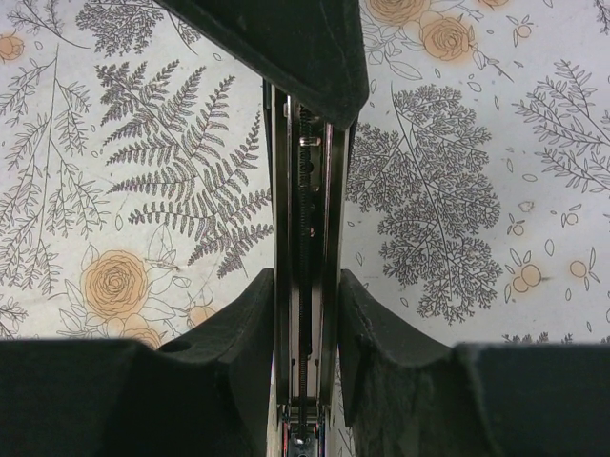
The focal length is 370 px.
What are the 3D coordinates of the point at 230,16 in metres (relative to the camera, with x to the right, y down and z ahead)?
(-0.017, -0.047, 0.081)

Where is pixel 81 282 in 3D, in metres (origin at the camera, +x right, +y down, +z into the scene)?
(-0.132, 0.029, 0.215)

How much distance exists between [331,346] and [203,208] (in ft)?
0.393

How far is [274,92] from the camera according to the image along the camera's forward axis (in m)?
0.104

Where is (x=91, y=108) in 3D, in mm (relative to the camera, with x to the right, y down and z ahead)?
(-135, -78, 229)

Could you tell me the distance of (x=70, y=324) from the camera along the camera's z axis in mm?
212

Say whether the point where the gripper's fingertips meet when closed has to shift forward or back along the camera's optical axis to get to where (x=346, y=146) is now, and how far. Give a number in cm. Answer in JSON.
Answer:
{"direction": "back", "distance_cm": 4.0}

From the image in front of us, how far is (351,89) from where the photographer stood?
0.312 ft

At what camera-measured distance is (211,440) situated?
59 millimetres

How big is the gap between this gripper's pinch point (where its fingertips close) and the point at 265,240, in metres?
0.065

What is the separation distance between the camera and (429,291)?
197mm

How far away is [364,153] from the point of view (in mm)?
210

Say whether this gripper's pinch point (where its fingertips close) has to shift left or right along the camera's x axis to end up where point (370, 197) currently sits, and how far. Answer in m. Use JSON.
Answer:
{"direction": "right", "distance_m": 0.035}

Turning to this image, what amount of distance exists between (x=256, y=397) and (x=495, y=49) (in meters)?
0.224

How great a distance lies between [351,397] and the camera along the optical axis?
90 mm

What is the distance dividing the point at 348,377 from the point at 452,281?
0.120 metres

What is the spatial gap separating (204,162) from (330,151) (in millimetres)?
129

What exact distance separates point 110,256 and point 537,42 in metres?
0.274

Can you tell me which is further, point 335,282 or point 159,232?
point 159,232

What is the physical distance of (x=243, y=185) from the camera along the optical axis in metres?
0.214

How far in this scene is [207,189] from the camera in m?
0.215

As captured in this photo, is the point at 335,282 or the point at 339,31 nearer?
the point at 339,31

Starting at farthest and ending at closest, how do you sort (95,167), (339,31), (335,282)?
1. (95,167)
2. (335,282)
3. (339,31)

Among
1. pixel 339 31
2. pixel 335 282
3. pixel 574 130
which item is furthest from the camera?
pixel 574 130

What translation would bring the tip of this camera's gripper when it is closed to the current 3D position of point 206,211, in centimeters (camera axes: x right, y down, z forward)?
(-5.8, -3.1, 6.4)

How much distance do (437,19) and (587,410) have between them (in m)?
0.239

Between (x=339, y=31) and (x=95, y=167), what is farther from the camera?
(x=95, y=167)
